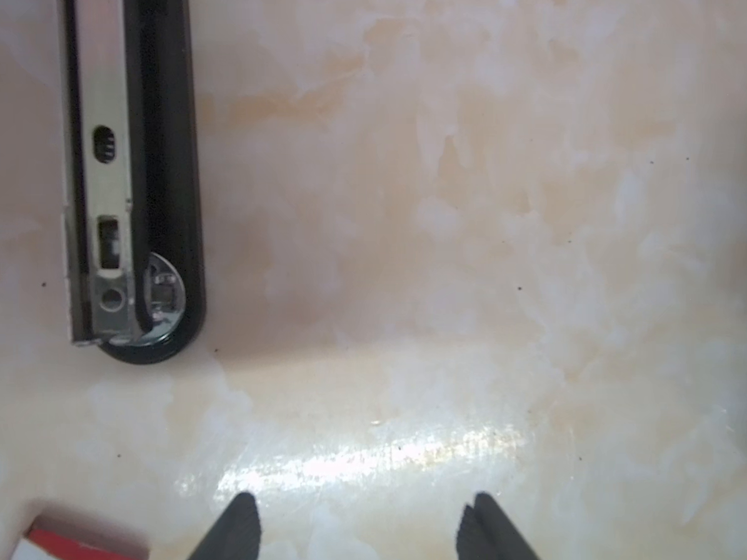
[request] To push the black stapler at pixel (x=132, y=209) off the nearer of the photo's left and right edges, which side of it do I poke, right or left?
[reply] right
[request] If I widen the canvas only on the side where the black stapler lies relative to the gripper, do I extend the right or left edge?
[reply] left
